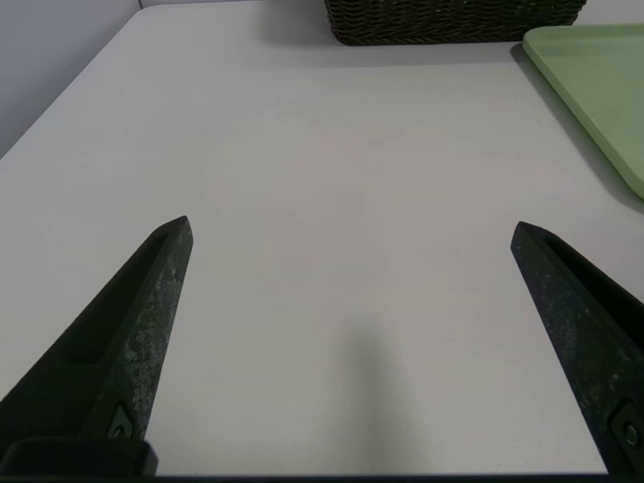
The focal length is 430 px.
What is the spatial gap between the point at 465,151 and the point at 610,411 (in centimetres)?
23.8

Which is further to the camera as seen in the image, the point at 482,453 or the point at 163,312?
the point at 482,453

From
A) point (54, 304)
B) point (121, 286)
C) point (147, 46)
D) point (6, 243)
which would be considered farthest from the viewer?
point (147, 46)

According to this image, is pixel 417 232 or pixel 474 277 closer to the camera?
pixel 474 277

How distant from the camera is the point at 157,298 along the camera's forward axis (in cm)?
9.4

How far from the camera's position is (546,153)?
29.1cm

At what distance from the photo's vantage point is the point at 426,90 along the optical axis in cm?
36.1

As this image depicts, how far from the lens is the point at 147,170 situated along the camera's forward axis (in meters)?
0.29

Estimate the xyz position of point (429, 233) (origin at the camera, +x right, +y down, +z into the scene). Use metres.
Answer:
(0.060, -0.005, 0.242)

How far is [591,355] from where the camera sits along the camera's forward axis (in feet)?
0.29

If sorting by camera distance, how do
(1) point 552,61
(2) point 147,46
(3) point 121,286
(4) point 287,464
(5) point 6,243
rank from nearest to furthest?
(3) point 121,286
(4) point 287,464
(5) point 6,243
(1) point 552,61
(2) point 147,46

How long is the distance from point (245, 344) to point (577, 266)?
140 millimetres

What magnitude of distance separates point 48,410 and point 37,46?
44.0 cm

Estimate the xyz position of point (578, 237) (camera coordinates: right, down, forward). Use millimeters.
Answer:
(139, -2, 235)

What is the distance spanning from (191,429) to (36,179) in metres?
0.22

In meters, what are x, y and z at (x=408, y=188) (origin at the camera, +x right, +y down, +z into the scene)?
(0.053, -0.033, 0.269)

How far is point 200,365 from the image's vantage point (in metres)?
0.19

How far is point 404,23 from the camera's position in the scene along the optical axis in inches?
16.10

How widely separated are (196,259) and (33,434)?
0.18 metres

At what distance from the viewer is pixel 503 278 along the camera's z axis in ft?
0.71

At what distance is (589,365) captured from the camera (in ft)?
0.29

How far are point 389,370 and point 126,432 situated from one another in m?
0.13

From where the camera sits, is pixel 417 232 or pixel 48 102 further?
pixel 48 102
